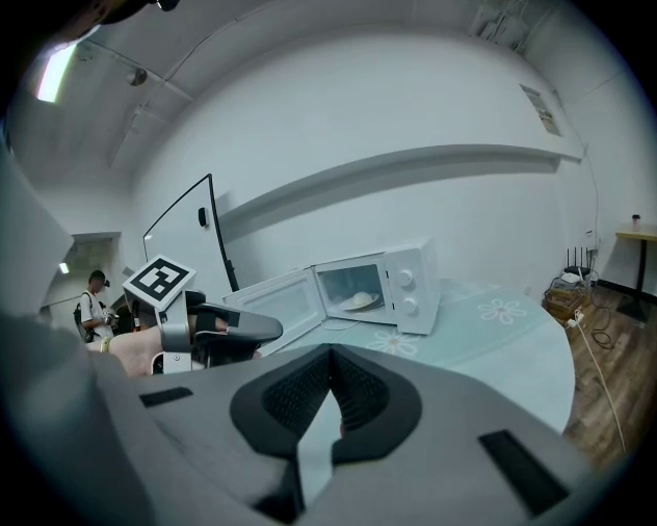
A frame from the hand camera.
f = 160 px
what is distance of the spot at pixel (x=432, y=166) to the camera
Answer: 79.8 cm
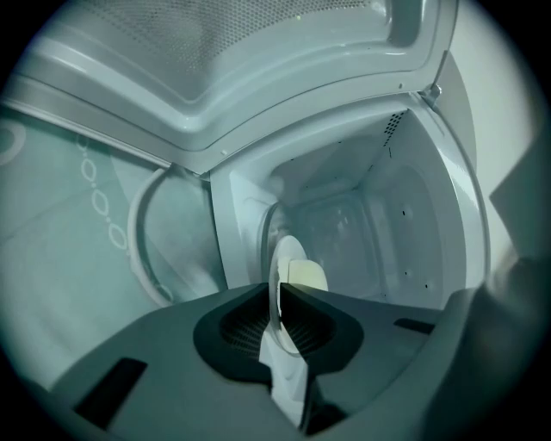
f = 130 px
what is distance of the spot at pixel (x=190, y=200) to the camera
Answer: 12.4 cm
